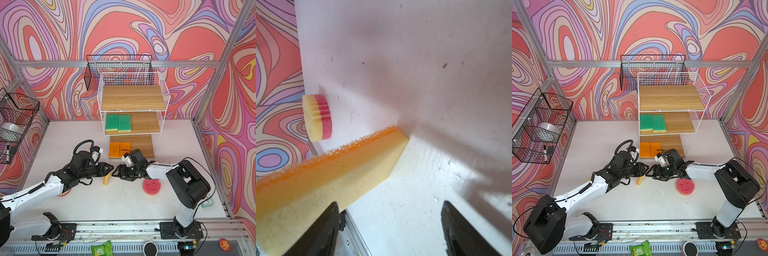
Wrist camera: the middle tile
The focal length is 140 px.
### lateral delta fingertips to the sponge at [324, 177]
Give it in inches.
It comes to 1.6 in to the left.

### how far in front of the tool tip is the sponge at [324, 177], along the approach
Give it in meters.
About 0.008 m.

